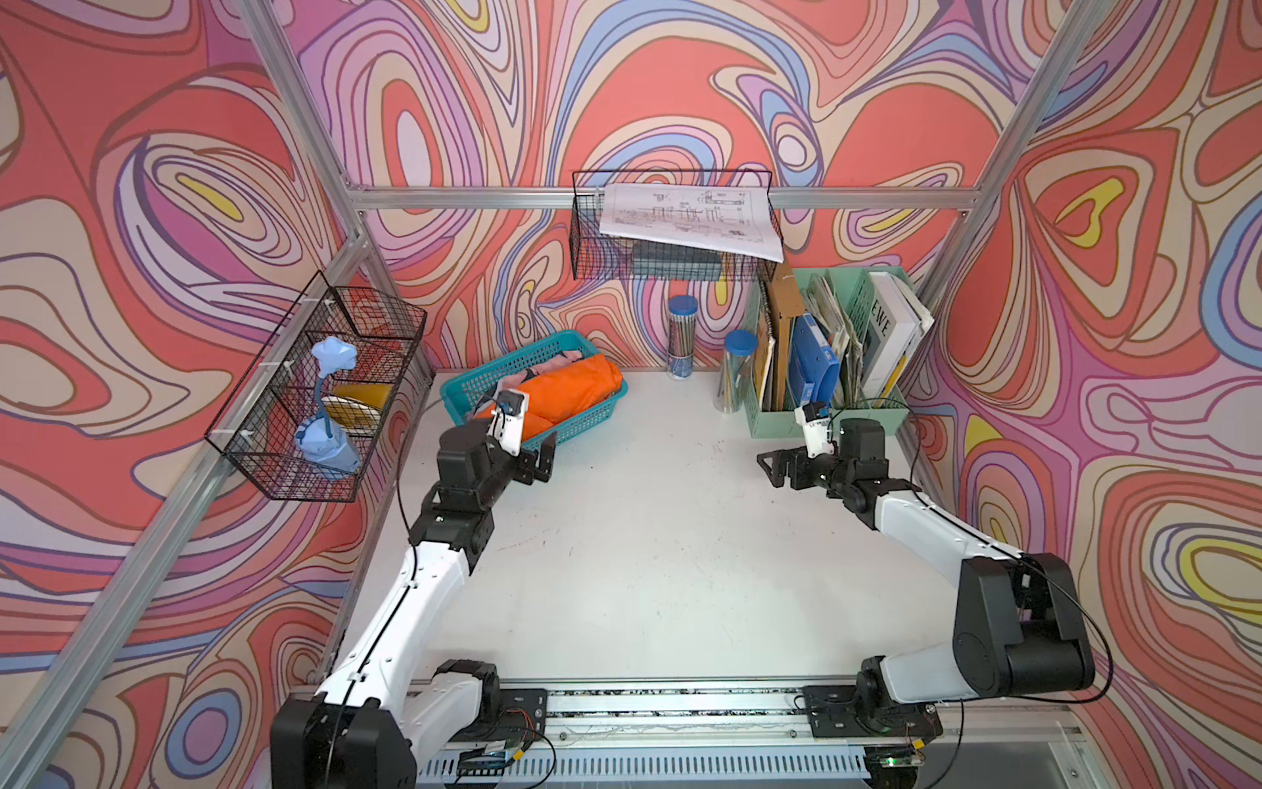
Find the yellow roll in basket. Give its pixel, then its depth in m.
(353, 407), 0.716 m
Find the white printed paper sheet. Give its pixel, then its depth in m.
(723, 219), 0.846 m
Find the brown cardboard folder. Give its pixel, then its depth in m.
(785, 291), 0.903 m
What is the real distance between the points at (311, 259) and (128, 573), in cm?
54.3
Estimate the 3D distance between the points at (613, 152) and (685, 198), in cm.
15.7
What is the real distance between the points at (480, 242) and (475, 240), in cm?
1.0
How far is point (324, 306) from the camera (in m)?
0.810
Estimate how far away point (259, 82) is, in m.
0.732
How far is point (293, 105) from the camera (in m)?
0.765
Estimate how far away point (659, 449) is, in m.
1.080
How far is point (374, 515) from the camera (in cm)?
102.5
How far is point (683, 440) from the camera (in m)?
1.087
